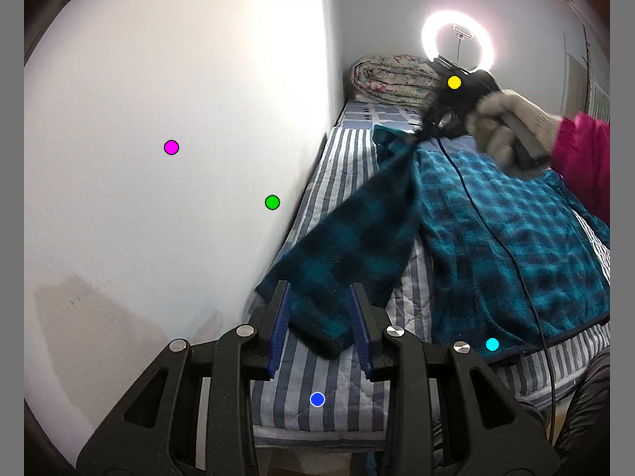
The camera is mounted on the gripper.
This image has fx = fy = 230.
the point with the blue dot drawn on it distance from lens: 0.170 m
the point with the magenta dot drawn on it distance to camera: 0.119 m
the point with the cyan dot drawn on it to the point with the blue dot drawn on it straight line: 0.190 m
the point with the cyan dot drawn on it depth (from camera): 0.166 m
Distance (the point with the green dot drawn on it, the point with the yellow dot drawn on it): 0.301 m
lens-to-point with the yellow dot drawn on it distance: 0.200 m
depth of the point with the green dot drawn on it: 0.311 m
